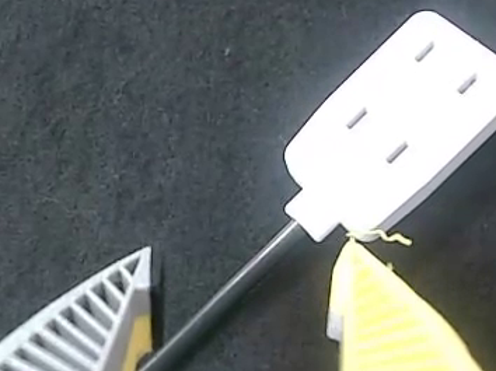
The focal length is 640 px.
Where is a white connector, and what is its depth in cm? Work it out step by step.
Position in the image: (433, 93)
Endpoints: (299, 223), (482, 46)
Span in pixels = √((482 - 299)² + (223 - 46)²) = 255 px
Real span ≈ 5.6 cm
Depth = focal length · real span / span in pixels = 640 · 5.6 / 255 = 14.1 cm
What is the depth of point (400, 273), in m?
0.150
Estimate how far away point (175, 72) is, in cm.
18.2
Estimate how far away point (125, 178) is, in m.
0.177
